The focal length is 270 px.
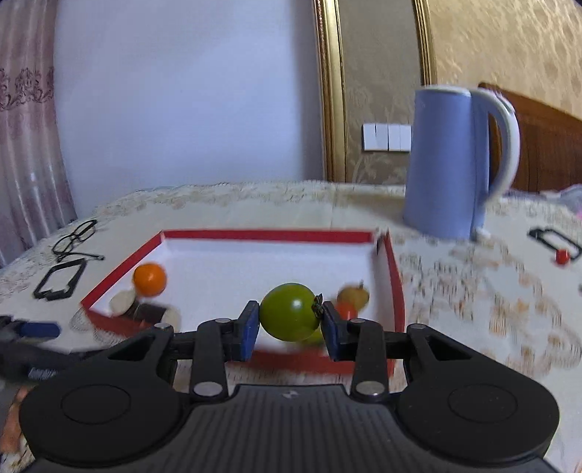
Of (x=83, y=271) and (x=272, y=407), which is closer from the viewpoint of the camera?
(x=272, y=407)

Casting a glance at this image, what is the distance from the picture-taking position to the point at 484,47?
0.69 m

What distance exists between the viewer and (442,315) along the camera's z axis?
0.758 feet

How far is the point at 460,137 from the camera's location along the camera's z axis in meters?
0.31

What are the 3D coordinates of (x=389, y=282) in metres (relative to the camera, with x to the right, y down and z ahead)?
(0.097, 0.046, 0.259)

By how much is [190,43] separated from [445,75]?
94.7 cm

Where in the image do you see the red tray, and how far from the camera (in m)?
(263, 235), 0.352 m

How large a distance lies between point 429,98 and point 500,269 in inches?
9.99

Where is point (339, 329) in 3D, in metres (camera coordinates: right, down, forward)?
(0.018, 0.034, 0.098)

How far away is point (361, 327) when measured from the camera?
0.09 metres

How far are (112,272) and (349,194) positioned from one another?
1.533 ft

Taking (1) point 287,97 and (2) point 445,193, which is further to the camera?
(1) point 287,97

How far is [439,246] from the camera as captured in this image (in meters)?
0.35

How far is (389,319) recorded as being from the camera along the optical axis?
219 millimetres

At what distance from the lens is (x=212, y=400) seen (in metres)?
0.05

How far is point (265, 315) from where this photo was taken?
0.438ft

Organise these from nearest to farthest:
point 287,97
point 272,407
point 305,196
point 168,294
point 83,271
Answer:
point 272,407, point 168,294, point 83,271, point 305,196, point 287,97

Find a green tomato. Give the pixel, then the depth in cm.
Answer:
(289,311), 12.9 cm

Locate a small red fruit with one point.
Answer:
(562, 256)

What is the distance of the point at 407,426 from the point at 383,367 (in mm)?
23
